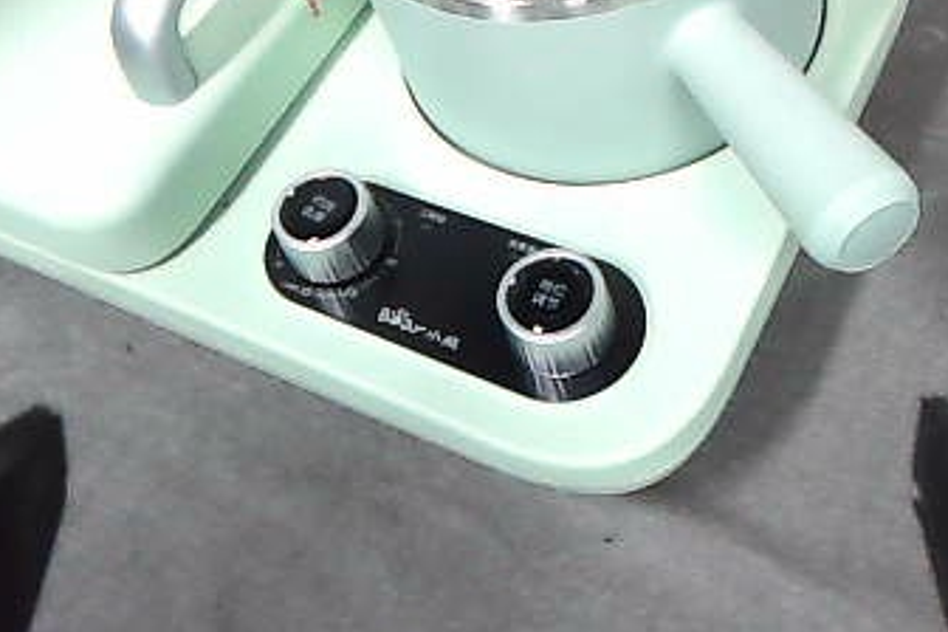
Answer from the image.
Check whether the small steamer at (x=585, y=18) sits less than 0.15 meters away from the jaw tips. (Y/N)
N.
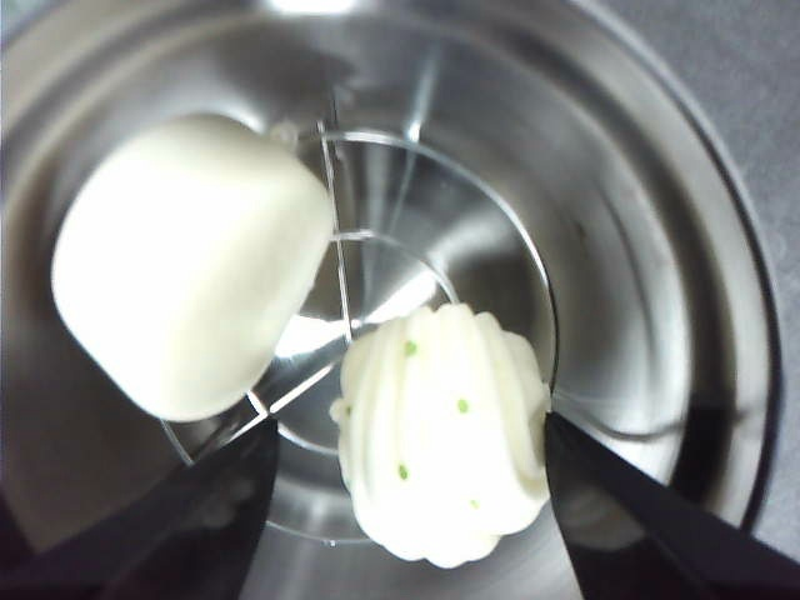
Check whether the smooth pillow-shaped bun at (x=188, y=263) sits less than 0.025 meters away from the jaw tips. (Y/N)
N.
